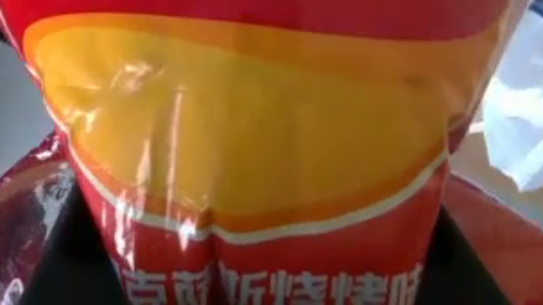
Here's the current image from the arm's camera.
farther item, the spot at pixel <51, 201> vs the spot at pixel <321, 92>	The spot at pixel <51, 201>
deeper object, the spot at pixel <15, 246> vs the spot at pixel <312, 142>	The spot at pixel <15, 246>
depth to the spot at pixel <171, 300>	6.8 cm
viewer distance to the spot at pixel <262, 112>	6.0 cm
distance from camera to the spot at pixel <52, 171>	10.2 cm
